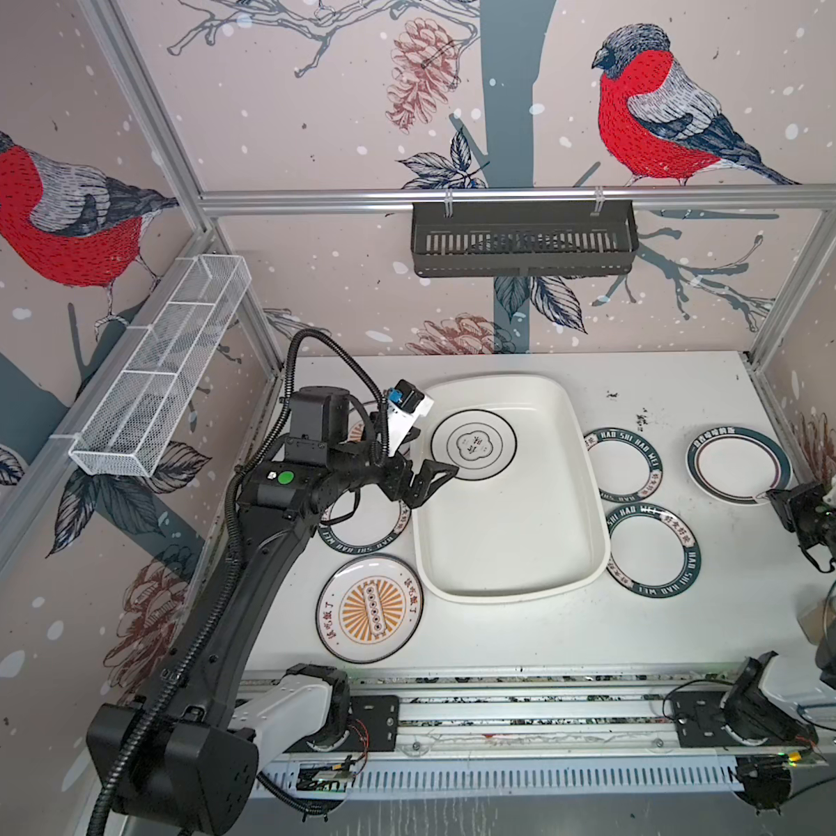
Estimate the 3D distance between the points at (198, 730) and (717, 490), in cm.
84.3
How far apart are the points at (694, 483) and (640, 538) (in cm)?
14.3
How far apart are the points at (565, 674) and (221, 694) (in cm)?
56.2
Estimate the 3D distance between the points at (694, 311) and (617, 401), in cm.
28.2
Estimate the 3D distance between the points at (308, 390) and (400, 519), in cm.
43.7
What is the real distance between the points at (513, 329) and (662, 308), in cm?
34.9
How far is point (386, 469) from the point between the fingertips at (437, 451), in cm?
11.0
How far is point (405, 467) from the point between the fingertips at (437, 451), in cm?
11.1
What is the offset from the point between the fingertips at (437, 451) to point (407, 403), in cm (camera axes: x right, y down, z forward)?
-2.6, -7.0, -11.5
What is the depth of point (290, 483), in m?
0.516
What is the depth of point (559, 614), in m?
0.854
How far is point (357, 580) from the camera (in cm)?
88.0
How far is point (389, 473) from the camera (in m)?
0.652
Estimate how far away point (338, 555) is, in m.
0.921
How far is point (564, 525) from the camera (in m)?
0.943
